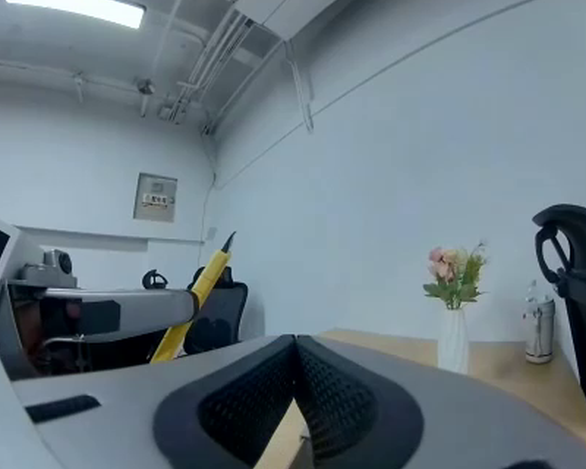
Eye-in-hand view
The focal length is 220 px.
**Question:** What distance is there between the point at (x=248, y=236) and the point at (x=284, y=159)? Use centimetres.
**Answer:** The segment joining the point at (x=248, y=236) and the point at (x=284, y=159) has a length of 77.4 cm.

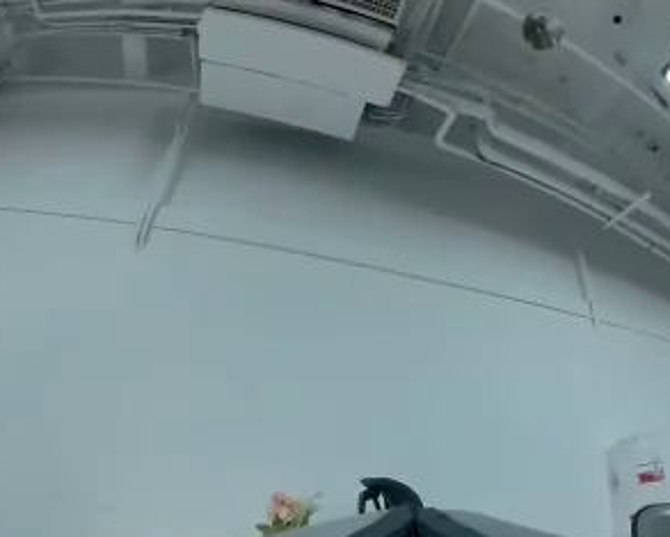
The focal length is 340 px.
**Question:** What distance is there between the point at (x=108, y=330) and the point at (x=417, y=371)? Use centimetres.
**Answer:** The segment joining the point at (x=108, y=330) and the point at (x=417, y=371) has a length of 130.4 cm.

